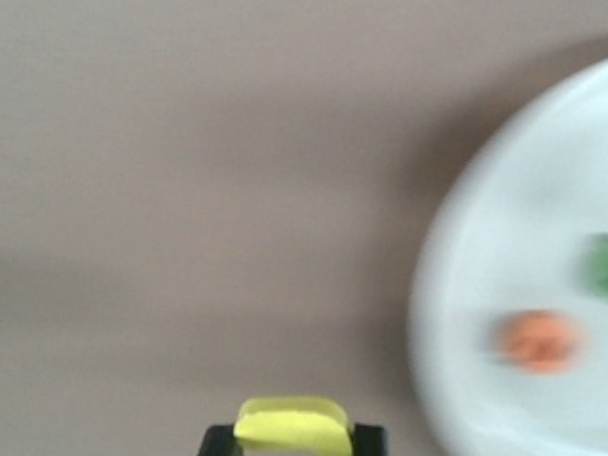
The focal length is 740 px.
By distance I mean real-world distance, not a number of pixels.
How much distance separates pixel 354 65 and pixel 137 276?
111mm

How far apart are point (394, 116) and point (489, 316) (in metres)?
0.09

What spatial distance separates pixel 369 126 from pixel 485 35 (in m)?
0.05

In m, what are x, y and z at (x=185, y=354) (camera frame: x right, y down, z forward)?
(-0.045, 0.048, 0.288)

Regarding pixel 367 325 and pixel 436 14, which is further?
pixel 367 325

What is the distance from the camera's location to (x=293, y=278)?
27.8cm

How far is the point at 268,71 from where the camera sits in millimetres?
254

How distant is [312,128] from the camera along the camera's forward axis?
260 mm

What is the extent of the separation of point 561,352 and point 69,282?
18.8 centimetres

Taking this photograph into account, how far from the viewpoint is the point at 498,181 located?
0.25 m

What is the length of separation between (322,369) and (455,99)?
0.12 m

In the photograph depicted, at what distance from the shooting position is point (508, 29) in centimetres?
25.0

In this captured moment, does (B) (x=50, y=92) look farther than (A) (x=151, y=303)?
No

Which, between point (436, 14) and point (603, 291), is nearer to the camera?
point (436, 14)

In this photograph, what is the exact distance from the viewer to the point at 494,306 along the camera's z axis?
27.7cm

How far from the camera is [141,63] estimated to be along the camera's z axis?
25.2 cm

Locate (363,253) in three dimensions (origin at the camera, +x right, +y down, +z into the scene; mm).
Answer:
(23, 9, 276)

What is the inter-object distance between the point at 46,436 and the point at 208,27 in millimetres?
172

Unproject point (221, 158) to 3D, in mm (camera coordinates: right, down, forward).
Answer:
(-29, -25, 263)

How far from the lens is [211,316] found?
11.13 inches

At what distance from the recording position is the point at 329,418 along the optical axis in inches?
5.91
